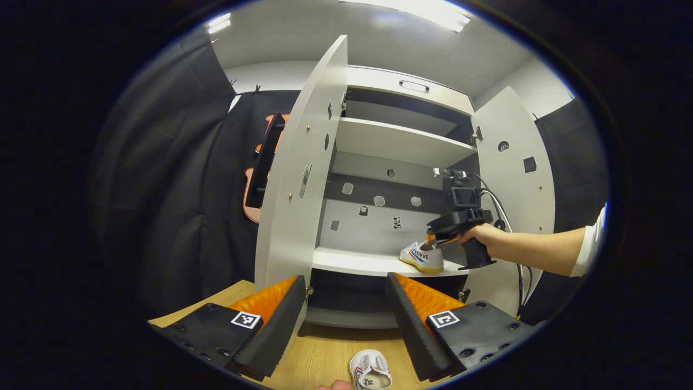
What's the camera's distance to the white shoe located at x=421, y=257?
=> 38.4cm
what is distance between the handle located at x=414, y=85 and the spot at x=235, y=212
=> 111.2cm
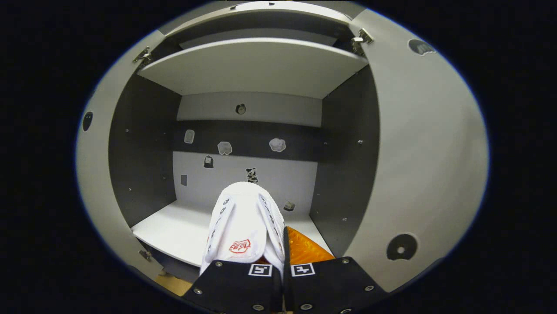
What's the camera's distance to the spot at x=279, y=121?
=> 41.4cm
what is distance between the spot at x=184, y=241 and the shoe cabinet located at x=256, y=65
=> 48.9cm
